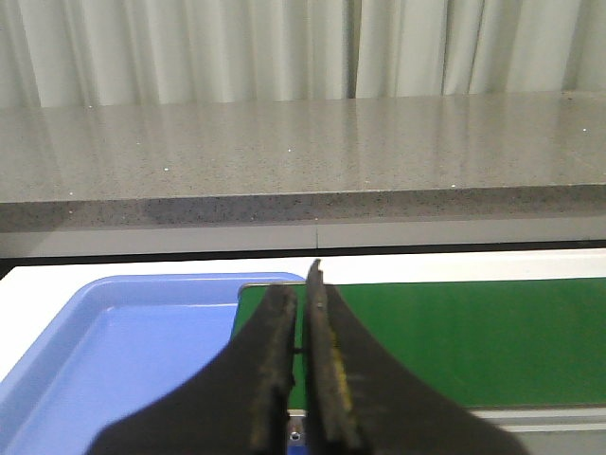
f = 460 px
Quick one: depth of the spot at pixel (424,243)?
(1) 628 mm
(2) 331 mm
1
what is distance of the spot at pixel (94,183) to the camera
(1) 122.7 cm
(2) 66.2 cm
2
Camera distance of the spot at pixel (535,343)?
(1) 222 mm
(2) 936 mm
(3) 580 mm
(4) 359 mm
4
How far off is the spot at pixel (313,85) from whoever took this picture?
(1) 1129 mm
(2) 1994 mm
1
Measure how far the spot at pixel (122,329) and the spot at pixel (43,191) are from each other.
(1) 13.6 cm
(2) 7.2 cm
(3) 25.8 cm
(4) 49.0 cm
3
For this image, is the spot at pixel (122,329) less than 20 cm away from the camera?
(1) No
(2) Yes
1
